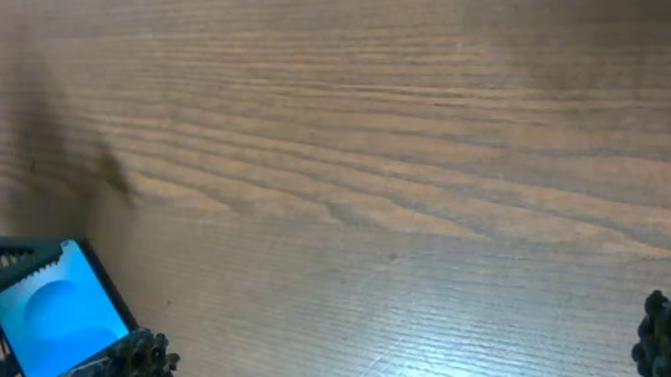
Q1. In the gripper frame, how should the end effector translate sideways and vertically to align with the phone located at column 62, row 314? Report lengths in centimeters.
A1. Shift 25.0 cm to the left and 17.4 cm down.

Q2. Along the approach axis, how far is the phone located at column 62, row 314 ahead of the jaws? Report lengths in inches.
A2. Still 8.5 in.

